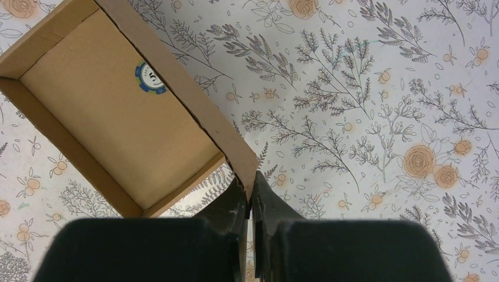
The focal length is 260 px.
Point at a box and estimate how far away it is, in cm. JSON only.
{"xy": [139, 129], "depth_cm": 26.6}
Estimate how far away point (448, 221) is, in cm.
30.8
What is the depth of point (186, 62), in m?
0.267
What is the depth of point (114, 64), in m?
0.257
